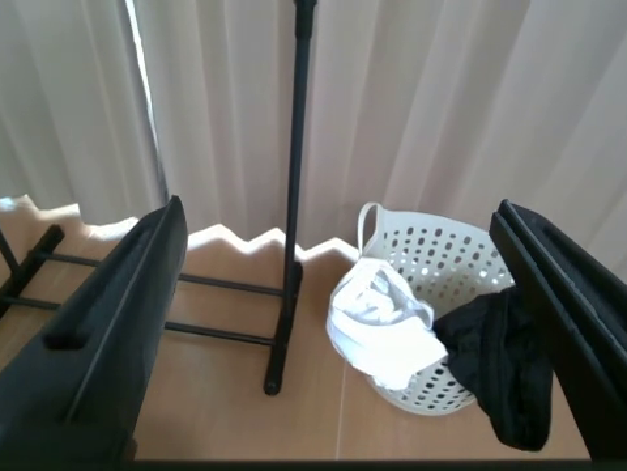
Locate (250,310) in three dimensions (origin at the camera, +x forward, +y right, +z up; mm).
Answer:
(1190, -176, -210)

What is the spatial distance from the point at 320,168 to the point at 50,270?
83.9 cm

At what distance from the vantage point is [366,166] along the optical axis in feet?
3.752

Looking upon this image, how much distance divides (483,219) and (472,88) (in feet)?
1.241

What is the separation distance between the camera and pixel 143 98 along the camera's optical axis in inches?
40.64

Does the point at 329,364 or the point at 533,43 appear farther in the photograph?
the point at 329,364

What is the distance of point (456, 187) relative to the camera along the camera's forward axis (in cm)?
110.2

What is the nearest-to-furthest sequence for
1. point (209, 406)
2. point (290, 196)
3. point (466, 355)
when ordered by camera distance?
point (466, 355)
point (290, 196)
point (209, 406)

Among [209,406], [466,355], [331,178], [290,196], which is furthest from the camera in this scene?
[331,178]

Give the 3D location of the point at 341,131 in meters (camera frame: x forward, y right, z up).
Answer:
(1.074, 0.071, 0.261)

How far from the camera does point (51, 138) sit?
3.913ft

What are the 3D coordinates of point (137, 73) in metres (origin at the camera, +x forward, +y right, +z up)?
(0.991, -0.410, 0.377)

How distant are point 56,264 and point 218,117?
0.669 meters

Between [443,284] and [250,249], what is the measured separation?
0.595m

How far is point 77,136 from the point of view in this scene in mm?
1125

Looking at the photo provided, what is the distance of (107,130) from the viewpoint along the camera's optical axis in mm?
1134

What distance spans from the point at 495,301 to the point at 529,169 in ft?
1.410

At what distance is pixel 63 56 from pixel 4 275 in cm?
65.0

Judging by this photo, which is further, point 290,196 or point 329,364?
point 329,364

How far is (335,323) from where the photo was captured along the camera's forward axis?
2.668 feet

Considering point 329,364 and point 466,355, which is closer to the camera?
point 466,355

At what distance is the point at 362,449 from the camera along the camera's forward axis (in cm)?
95.1

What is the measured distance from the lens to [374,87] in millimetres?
999
